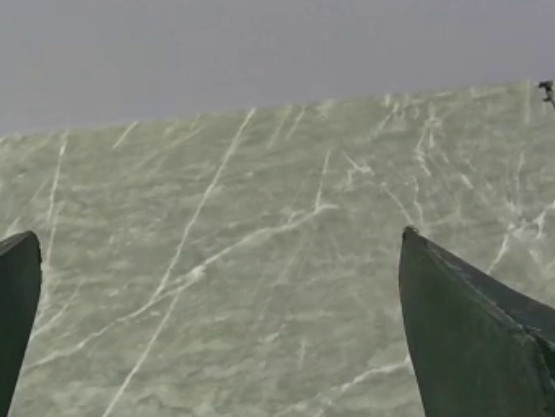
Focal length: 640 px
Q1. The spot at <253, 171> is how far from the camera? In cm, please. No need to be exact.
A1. 69 cm

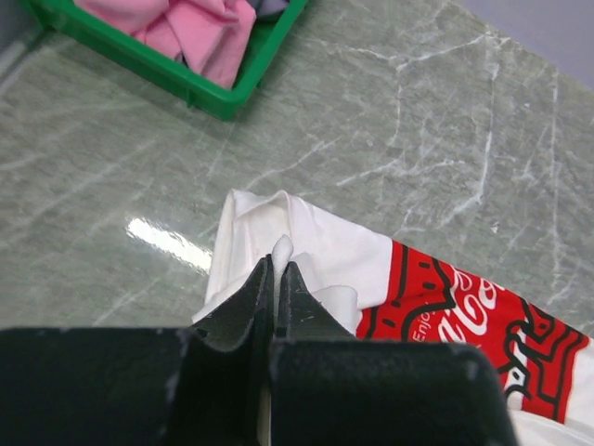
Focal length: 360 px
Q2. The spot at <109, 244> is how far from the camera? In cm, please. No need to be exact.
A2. 31 cm

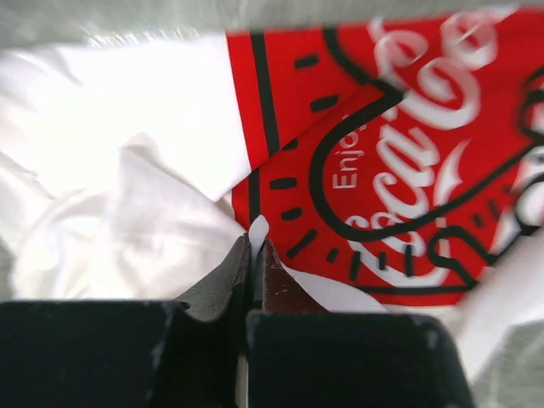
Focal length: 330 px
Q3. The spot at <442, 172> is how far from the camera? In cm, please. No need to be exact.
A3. 20 cm

